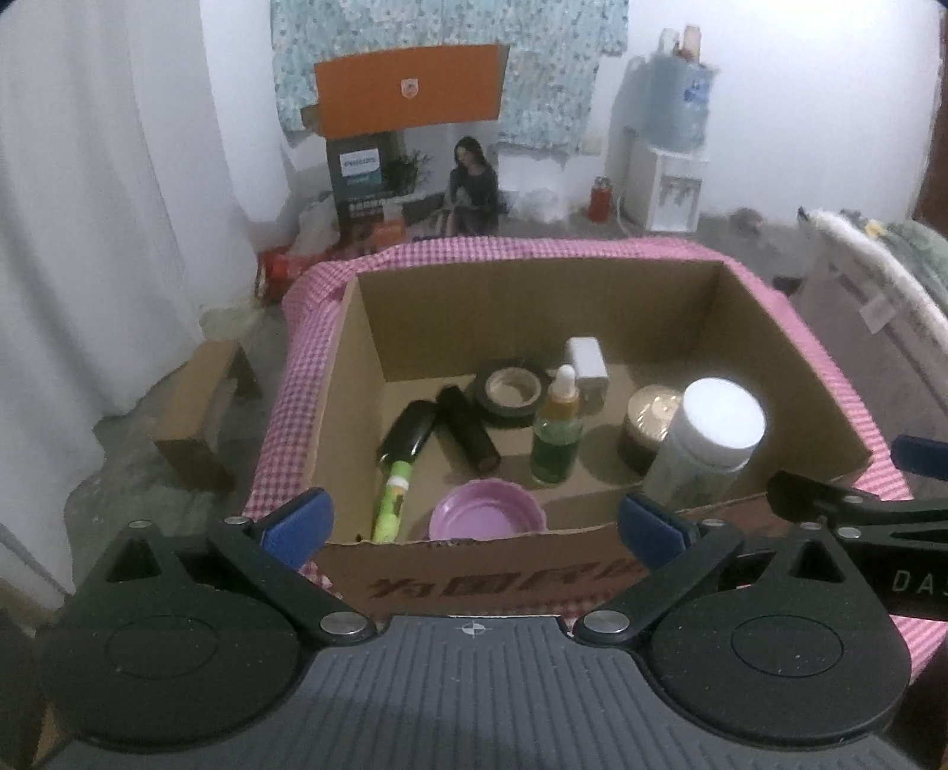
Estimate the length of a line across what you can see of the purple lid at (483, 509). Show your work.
Physical size ≈ 6.5 cm
Endpoints: (431, 515), (537, 504)
Size in pixels = sqrt((537 - 431)^2 + (515 - 504)^2) = 107 px
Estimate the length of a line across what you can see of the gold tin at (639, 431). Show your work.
Physical size ≈ 6.3 cm
Endpoints: (625, 464), (661, 385)
Size in pixels = sqrt((661 - 625)^2 + (464 - 385)^2) = 87 px
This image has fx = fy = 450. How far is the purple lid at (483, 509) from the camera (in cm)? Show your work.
Distance = focal length * physical size / size in pixels = 450 * 6.5 / 107 = 27.3 cm
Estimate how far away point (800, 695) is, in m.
0.04
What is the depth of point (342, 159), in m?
0.93
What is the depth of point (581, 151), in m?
1.55
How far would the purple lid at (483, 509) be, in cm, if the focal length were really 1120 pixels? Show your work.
Distance = focal length * physical size / size in pixels = 1120 * 6.5 / 107 = 68.0 cm
